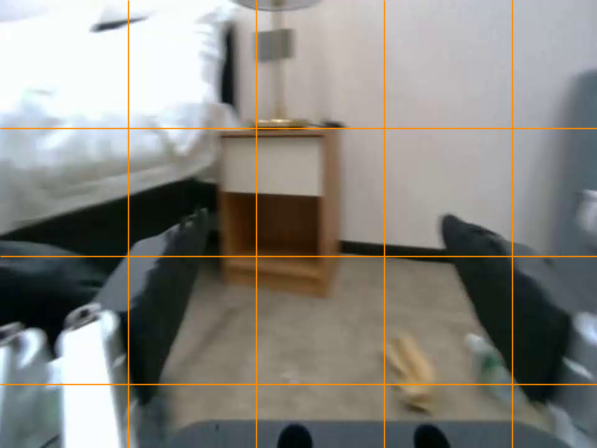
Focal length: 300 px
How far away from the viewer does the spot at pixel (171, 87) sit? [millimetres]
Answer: about 859 millimeters
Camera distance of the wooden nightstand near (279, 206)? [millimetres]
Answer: about 1382 millimeters
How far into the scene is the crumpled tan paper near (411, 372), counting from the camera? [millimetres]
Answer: about 676 millimeters
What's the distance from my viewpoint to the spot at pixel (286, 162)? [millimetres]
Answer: about 1019 millimeters
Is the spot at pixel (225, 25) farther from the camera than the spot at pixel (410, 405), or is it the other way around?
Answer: the spot at pixel (225, 25)
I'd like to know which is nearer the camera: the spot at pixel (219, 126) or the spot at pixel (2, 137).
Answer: the spot at pixel (2, 137)
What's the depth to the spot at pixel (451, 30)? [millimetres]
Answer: about 1163 millimeters
